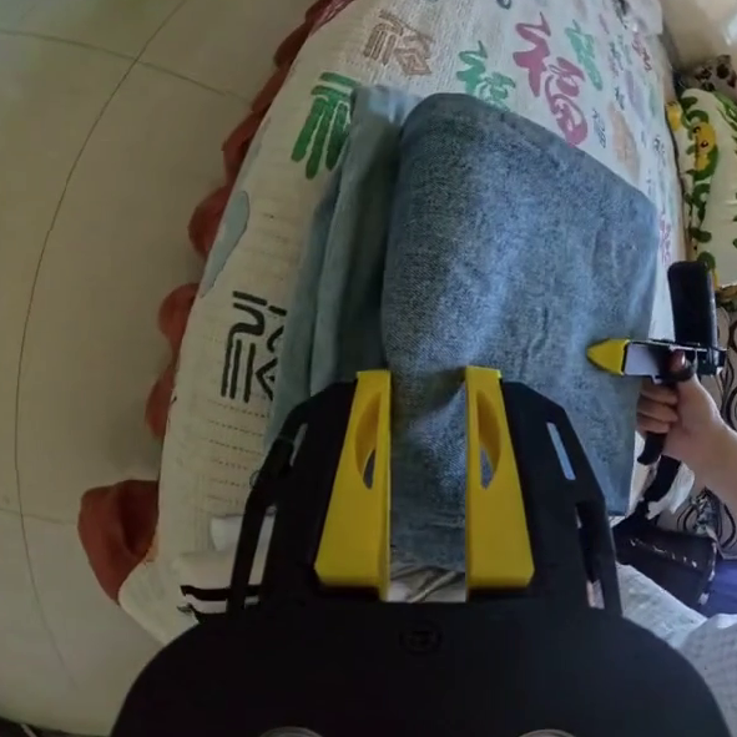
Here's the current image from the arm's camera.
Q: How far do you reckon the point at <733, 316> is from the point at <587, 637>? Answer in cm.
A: Approximately 199.9 centimeters.
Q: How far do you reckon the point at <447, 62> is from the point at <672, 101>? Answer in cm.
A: Approximately 142.1 centimeters.
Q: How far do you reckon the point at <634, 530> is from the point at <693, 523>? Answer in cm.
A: Approximately 40.1 centimeters.
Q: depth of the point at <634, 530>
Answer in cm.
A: Approximately 107.1 centimeters.
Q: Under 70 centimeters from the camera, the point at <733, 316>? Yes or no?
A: No.
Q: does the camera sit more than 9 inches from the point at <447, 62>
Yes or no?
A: Yes.
